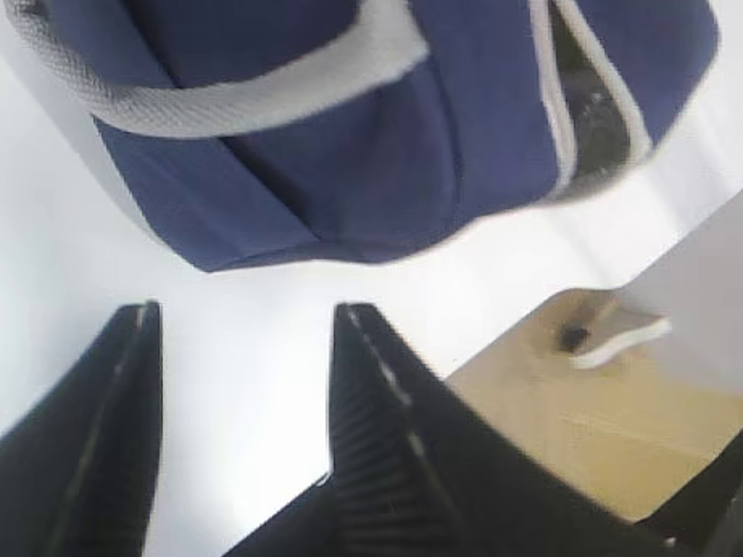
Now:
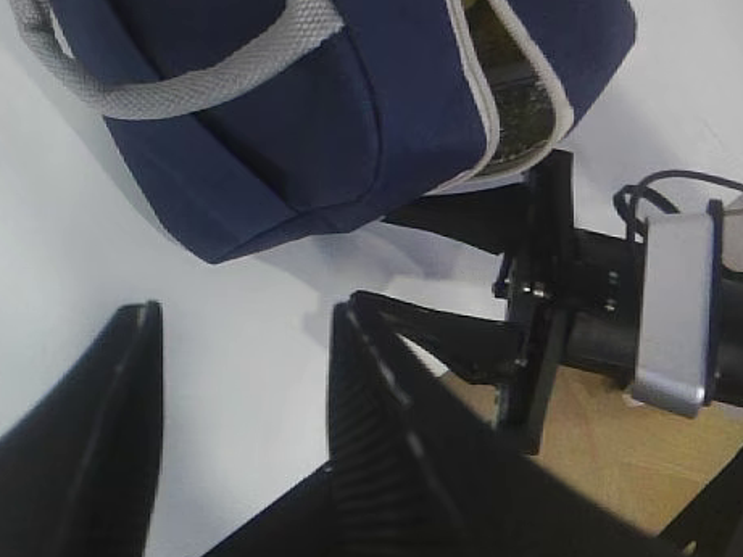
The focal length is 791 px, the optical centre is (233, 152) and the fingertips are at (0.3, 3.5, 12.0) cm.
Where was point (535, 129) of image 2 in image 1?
[594, 153]
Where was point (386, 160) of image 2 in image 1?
[462, 208]
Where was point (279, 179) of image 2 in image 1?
[303, 203]
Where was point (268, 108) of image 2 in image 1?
[312, 132]
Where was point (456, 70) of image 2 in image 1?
[537, 96]
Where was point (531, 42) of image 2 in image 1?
[607, 63]
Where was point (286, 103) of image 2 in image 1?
[337, 129]
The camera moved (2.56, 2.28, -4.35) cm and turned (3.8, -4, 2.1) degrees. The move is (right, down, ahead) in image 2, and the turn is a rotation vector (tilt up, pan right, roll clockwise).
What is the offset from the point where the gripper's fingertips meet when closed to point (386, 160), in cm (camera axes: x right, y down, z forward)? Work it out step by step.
In image 1: (462, 208)
Lens distortion: small
Without the rotation = (462, 208) rotated by (-3.8, 4, -2.1) degrees = (528, 253)
Shift in x = 528 - 386 = 142 px
Pixels from centre = 528 - 233 = 295 px
Depth = (focal length * move right - pixels from centre * move ahead) / shift = (791 * 2.56 - 295 * (-4.35)) / 142 = (2024.96 - (-1283.25)) / 142 = 3308.21 / 142 = 23.3 cm
Right of the camera = (x - centre x) * depth / focal length = (386 - 233) * 23.3 / 791 = 4.5 cm
Down from the camera = (y - centre y) * depth / focal length = (160 - 152) * 23.3 / 791 = 0.2 cm
From the fingertips = (right, down, depth) - fingertips = (4.5, 0.2, 23.3) - (0.3, 3.5, 12.0) = (4.2, -3.3, 11.3) cm
Would the fingertips close on that exact spot? no
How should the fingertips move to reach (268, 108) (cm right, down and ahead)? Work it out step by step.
In image 1: (312, 132)
Lens distortion: small
Without the rotation = (312, 132) rotated by (-3.8, 4, -2.1) degrees = (368, 181)
Shift in x = 368 - 268 = 100 px
Pixels from centre = 368 - 233 = 135 px
Depth = (focal length * move right - pixels from centre * move ahead) / shift = (791 * 2.56 - 135 * (-4.35)) / 100 = (2024.96 - (-587.25)) / 100 = 2612.21 / 100 = 26.1 cm
Right of the camera = (x - centre x) * depth / focal length = (268 - 233) * 26.1 / 791 = 1.2 cm
Down from the camera = (y - centre y) * depth / focal length = (108 - 152) * 26.1 / 791 = -1.5 cm
From the fingertips = (right, down, depth) - fingertips = (1.2, -1.5, 26.1) - (0.3, 3.5, 12.0) = (0.9, -5.0, 14.1) cm
Would the fingertips close on that exact spot? no
